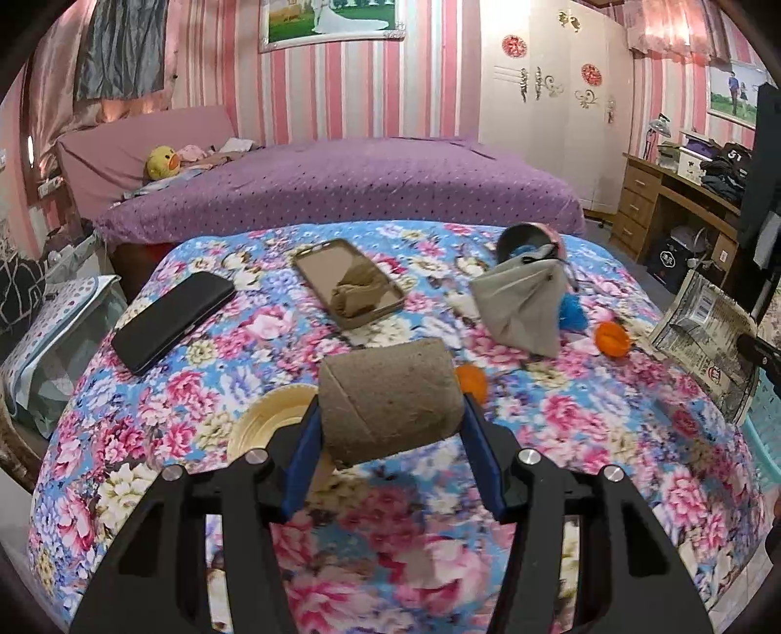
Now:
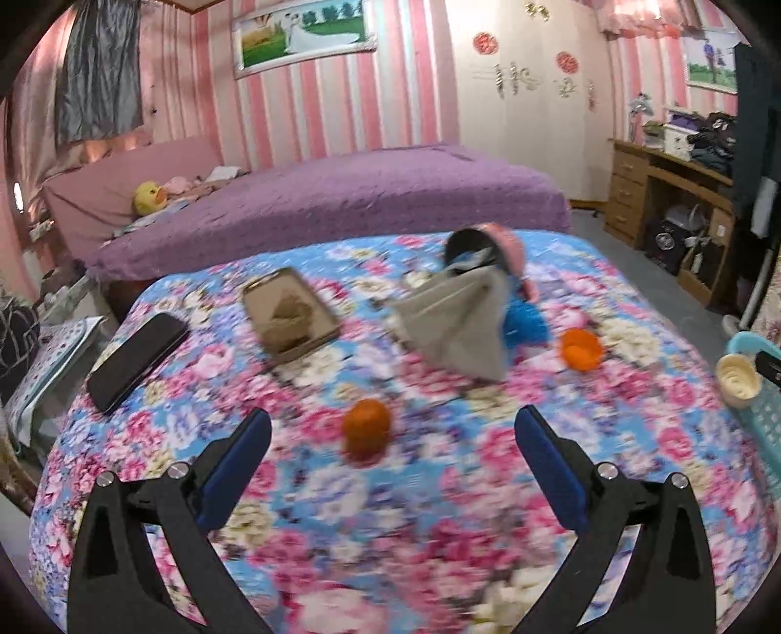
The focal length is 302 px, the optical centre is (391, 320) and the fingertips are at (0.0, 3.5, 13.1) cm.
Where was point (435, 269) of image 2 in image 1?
[483, 258]
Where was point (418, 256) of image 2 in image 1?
[466, 243]
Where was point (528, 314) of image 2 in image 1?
[574, 304]
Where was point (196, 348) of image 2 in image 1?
[248, 309]
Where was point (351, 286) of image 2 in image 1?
[407, 263]
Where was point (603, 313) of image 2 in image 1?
[627, 312]
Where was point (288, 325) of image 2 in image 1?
[366, 290]
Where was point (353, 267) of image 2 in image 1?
[406, 246]
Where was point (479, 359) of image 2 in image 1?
[538, 338]
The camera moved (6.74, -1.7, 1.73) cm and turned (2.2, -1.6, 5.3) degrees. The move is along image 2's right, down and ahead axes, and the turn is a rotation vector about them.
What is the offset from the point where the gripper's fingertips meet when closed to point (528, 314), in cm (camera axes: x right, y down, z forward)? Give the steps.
Match in image 1: (574, 304)
Lens distortion: too large to triangulate
Estimated depth ≈ 22.9 cm
Right of the camera ≈ 11.3 cm
Down from the camera ≈ -0.5 cm
From the fingertips = (right, down, depth) - fingertips = (11.3, -0.5, 22.9) - (0.0, 3.5, 13.1) = (11.3, -4.0, 9.8) cm
Between the fingers? no
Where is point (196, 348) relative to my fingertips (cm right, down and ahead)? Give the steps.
Match in image 1: (248, 309)
Lens distortion: too large to triangulate
Estimated depth ≈ 26.7 cm
Right of the camera ≈ -20.3 cm
Down from the camera ≈ 3.0 cm
From the fingertips = (right, down, depth) - fingertips = (-20.3, 3.0, 26.7) - (0.0, 3.5, 13.1) = (-20.3, -0.5, 13.6) cm
Between the fingers? no
